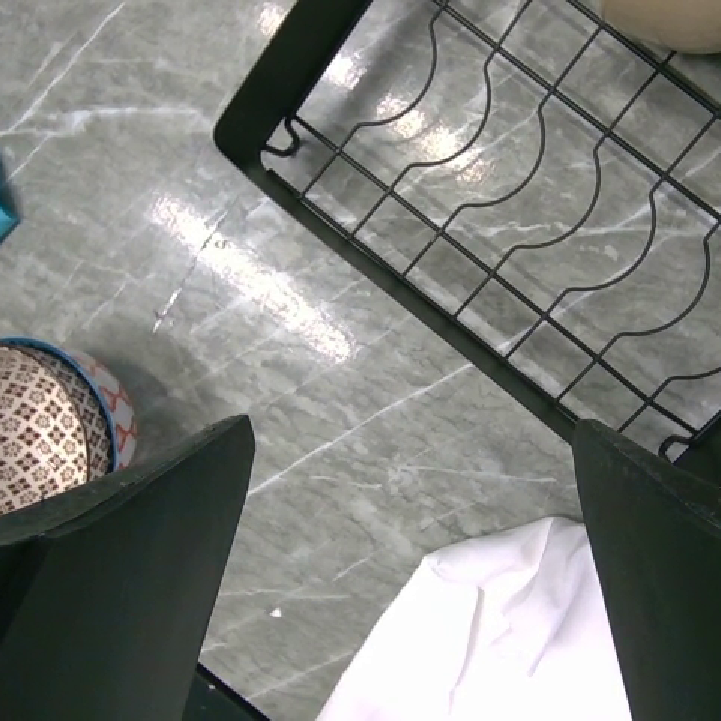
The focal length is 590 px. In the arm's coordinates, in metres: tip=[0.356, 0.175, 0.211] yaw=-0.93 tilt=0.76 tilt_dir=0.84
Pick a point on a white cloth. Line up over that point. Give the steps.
White cloth: at (494, 634)
Spot straight below the gripper: (488, 344)
Offset right in the picture ≈ 0.007 m
Offset up in the picture ≈ -0.178 m
Picture right, in the arm's axes = (cos(yaw), sin(yaw)) = (cos(-0.93), sin(-0.93)) = (0.598, -0.802)
Picture up, in the arm's axes = (-sin(yaw), cos(yaw)) = (0.802, 0.598)
Move = offset right × picture right + offset up × picture up = 0.007 × (0.598, -0.802) + (-0.178) × (0.802, 0.598) = (-0.139, -0.112) m
Target = tip + move = (0.356, 0.175) + (-0.139, -0.112) = (0.217, 0.063) m
Distance to move = √((-0.139)² + (-0.112)²) = 0.179 m
Lined up before the move (within 0.02 m)? 0.179 ≥ 0.02, so no
